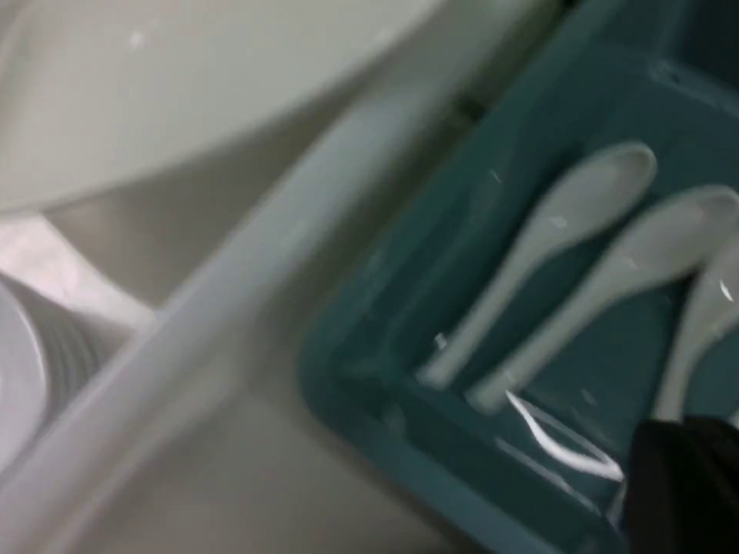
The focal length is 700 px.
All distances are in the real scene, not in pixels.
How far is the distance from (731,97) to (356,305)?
25.5cm

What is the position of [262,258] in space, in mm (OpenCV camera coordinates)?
(-35, -6, 234)

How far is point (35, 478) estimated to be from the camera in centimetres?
22.8

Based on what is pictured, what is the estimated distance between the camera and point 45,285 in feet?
1.31

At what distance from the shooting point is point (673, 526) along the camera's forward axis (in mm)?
79

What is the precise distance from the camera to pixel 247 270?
0.765 ft

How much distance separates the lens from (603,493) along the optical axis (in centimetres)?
32.3

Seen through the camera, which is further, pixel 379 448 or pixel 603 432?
pixel 603 432

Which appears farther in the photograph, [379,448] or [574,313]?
[574,313]

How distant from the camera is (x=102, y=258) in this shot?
39.9cm

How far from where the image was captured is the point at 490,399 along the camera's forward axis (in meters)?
0.35

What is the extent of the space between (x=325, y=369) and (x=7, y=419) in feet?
0.49

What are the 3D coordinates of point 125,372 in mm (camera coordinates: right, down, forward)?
(-77, 30, 229)

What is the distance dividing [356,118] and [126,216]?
0.20 meters

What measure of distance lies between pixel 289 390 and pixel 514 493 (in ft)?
0.41

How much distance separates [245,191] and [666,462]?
332 millimetres

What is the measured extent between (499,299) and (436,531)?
11.9cm

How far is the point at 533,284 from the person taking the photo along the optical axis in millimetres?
365

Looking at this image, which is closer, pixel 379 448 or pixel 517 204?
pixel 379 448

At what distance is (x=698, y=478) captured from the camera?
8.7 cm

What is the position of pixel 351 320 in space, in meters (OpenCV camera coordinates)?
(-0.008, 0.018, 0.294)
